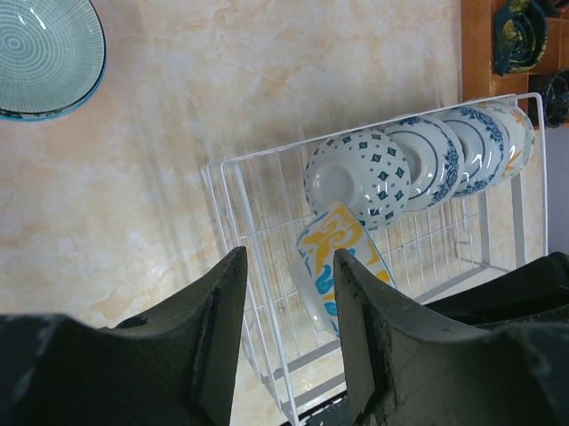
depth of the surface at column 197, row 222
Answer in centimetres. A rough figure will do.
40 centimetres
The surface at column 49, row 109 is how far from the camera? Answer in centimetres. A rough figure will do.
25 centimetres
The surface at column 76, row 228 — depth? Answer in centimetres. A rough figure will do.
35 centimetres
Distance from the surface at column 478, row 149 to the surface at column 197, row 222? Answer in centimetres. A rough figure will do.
33 centimetres
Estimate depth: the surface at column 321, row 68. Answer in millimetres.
443 millimetres
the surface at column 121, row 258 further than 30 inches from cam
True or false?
false
